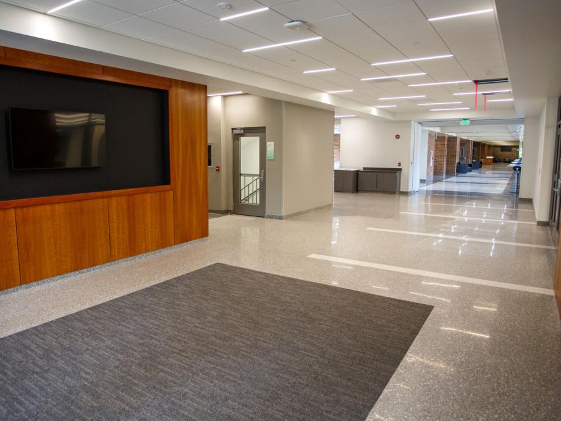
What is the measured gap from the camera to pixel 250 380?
290cm

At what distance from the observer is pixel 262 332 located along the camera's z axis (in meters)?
3.64

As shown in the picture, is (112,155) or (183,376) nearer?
(183,376)

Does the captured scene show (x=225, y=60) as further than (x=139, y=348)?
Yes

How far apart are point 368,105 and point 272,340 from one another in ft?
33.6

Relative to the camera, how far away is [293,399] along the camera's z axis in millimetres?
2702

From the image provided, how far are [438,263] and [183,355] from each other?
420cm

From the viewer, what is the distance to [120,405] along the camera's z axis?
2.55 m

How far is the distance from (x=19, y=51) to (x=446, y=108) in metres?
12.4

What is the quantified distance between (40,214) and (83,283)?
1.00m

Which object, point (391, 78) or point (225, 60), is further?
point (391, 78)

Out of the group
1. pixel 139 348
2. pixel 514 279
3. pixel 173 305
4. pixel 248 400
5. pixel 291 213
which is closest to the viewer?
pixel 248 400

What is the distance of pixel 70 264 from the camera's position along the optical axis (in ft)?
16.6

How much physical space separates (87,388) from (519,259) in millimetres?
6137

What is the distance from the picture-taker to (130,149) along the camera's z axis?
5892 millimetres

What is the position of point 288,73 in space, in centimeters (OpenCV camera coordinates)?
(14, -253, 741)

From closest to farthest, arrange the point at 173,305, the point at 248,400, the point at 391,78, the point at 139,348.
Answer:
the point at 248,400, the point at 139,348, the point at 173,305, the point at 391,78

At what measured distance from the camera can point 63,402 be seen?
2.55 meters

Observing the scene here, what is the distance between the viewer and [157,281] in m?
4.98

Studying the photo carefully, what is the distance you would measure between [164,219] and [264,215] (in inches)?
151

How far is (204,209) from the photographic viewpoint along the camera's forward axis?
7.23m

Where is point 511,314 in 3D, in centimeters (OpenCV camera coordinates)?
(227, 103, 422)

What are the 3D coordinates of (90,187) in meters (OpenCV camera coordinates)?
(-2.64, -0.33, 5.34)
